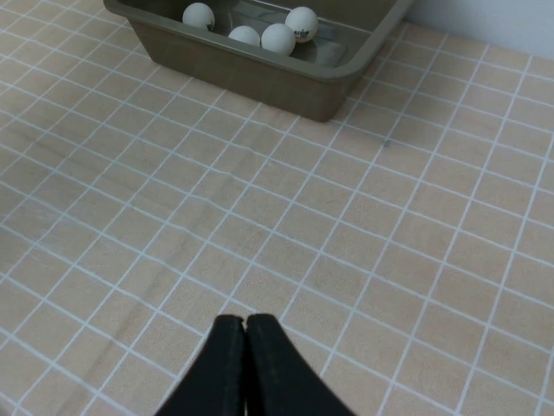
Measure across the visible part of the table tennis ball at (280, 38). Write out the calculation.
Real size: about 3.9 cm
Opposite edges: (263, 33), (295, 43)
Apparent size = sqrt((295 - 263)^2 + (43 - 33)^2) = 34 px
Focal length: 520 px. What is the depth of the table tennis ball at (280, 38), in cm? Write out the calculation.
Depth = focal length * real size / apparent size = 520 * 3.9 / 34 = 59.6 cm
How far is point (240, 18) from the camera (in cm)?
68.4
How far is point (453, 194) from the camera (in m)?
0.493
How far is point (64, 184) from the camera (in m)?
0.541
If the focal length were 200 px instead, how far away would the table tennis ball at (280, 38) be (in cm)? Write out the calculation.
Depth = focal length * real size / apparent size = 200 * 3.9 / 34 = 22.9 cm
